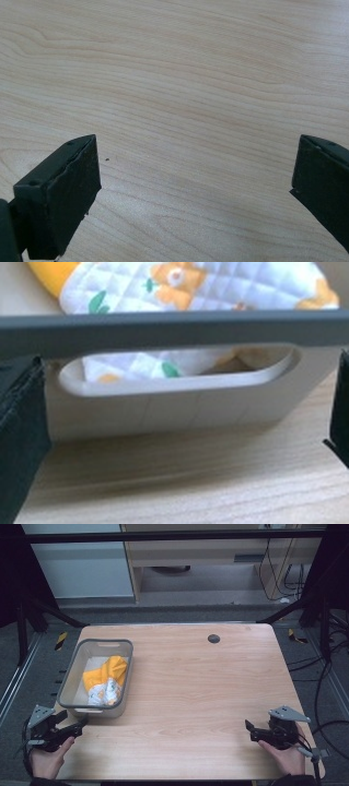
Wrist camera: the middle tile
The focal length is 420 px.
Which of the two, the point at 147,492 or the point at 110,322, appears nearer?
the point at 110,322

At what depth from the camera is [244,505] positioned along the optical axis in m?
0.195

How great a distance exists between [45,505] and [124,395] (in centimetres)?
6.2

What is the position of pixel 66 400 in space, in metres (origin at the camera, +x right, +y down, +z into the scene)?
(-0.040, 0.002, 0.152)

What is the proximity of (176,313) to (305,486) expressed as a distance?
0.405ft

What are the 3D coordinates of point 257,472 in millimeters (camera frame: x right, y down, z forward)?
(39, 37, 206)

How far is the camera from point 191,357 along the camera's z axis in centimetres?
19.3

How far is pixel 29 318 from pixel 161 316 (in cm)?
3.7

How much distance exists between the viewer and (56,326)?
11.3 centimetres

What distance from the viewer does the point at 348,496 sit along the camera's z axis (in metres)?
0.209

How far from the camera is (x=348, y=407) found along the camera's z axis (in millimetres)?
98

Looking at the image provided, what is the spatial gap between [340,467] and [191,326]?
13.2 centimetres

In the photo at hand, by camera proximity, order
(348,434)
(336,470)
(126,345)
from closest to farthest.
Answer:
1. (348,434)
2. (126,345)
3. (336,470)

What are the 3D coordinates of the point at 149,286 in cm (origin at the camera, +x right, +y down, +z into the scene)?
(-1.2, -5.2, 20.0)

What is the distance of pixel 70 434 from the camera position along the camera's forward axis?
0.597 ft

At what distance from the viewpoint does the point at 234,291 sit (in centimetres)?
17.9

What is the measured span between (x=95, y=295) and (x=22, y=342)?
0.098 meters

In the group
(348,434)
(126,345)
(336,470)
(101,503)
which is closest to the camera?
(348,434)

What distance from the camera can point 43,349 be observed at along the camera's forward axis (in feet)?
0.391

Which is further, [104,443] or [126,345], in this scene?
[104,443]

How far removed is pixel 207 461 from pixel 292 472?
0.138ft

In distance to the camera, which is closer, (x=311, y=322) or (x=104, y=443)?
(x=311, y=322)

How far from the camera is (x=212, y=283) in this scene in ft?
0.620
